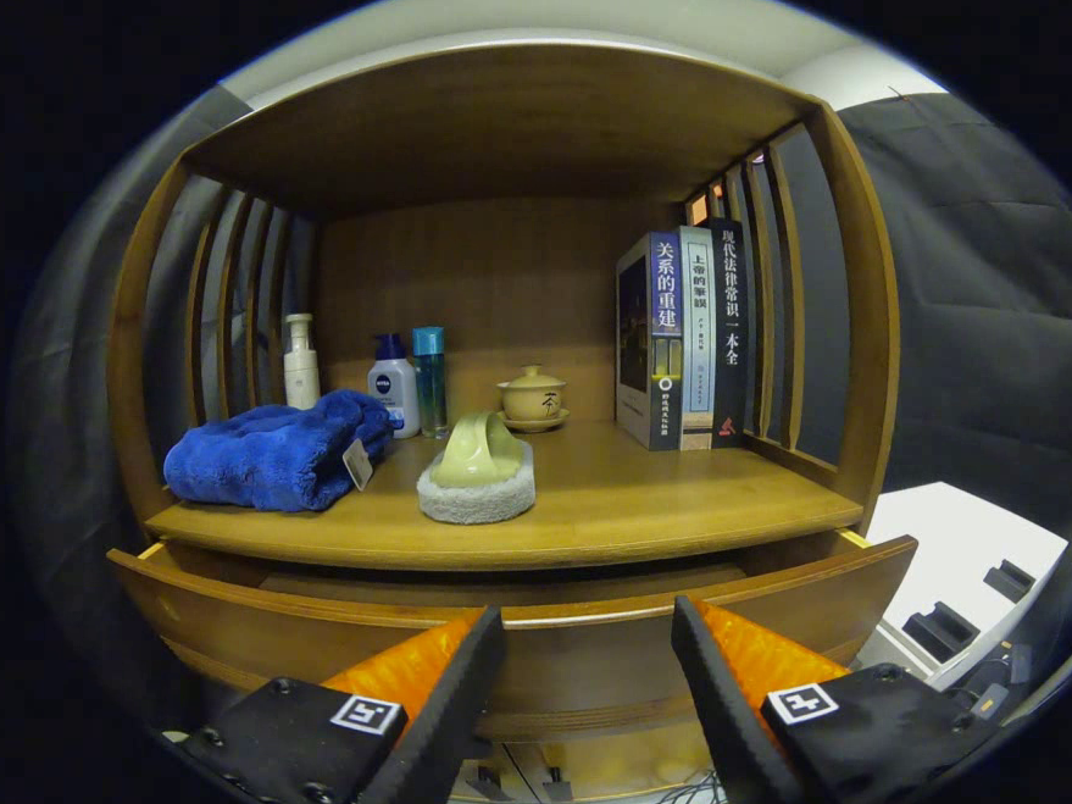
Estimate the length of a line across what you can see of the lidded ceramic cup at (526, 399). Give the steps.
True size ≈ 7.6 cm
Endpoints: (500, 403), (564, 395)
Apparent size = √((564 − 500)² + (403 − 395)²) = 64 px
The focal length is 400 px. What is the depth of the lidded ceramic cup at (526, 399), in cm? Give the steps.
Distance = focal length × true size ÷ apparent size = 400 × 7.6 ÷ 64 = 47.5 cm
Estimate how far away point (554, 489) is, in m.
0.282
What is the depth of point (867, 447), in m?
0.215
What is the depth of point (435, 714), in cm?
7.0
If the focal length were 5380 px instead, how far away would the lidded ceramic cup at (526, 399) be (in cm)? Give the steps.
Distance = focal length × true size ÷ apparent size = 5380 × 7.6 ÷ 64 = 638.9 cm
